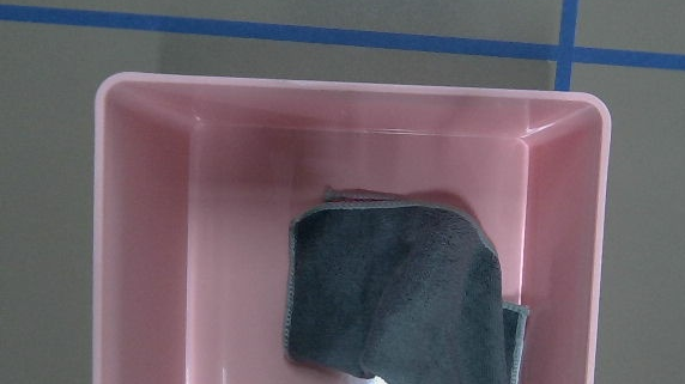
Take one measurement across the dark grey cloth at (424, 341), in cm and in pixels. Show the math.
True size ≈ 15.9 cm
Edges: (285, 323), (520, 355)
Size in the image = √((520 − 285)² + (355 − 323)²) = 237 px
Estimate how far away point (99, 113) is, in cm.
26.4
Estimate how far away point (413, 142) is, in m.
0.37
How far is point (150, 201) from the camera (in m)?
0.31
